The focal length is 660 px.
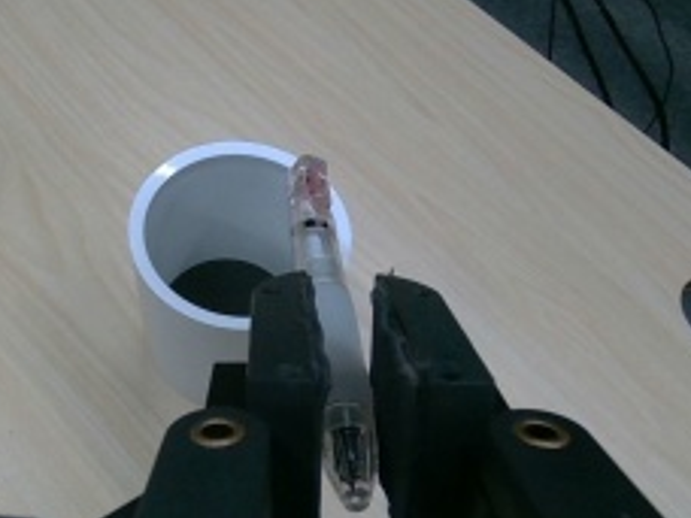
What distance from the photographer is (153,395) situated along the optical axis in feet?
1.00

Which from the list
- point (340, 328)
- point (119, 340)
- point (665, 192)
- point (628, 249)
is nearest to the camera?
point (340, 328)

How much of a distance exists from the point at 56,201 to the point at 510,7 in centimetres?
145.1

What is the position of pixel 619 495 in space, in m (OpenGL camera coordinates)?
(0.025, -0.022, -0.063)

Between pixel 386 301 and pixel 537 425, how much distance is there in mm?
30

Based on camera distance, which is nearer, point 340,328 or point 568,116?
point 340,328

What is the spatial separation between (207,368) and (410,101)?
25.3 cm

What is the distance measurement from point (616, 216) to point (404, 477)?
390mm

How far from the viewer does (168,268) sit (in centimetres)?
31.5

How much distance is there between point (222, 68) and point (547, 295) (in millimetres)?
244

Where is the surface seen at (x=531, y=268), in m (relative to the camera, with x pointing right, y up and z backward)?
(0.107, -0.006, -0.395)

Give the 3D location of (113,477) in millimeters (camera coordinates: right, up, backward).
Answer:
(-104, -98, -283)

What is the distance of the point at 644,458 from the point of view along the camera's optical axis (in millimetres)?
348

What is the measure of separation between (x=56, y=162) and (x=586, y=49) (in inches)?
57.20

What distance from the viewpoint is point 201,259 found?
0.34m

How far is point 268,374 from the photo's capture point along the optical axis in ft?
0.25

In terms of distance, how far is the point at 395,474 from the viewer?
8.3cm

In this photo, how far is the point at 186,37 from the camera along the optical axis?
430 millimetres

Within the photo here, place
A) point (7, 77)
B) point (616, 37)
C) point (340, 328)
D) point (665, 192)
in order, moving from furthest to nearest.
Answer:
point (616, 37)
point (665, 192)
point (7, 77)
point (340, 328)

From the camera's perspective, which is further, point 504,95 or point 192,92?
point 504,95

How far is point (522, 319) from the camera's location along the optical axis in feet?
1.23

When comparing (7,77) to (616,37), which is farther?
(616,37)

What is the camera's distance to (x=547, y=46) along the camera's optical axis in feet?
5.04
